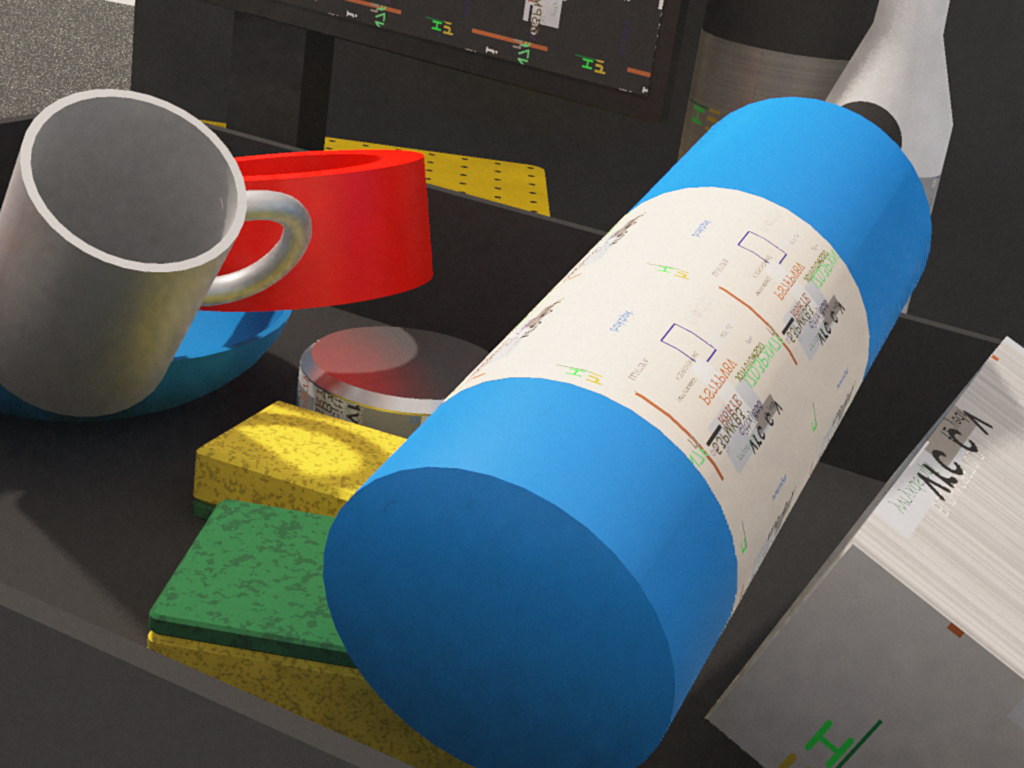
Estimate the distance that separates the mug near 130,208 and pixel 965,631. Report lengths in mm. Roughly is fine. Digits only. 315
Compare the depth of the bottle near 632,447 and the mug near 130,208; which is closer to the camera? bottle
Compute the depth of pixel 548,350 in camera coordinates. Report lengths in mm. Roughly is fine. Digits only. 363
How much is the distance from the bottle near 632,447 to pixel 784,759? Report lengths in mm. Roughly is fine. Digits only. 117
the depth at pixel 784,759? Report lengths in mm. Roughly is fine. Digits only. 402
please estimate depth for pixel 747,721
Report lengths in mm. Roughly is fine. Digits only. 404
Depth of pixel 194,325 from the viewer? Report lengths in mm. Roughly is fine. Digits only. 667
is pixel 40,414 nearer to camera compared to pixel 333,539 no
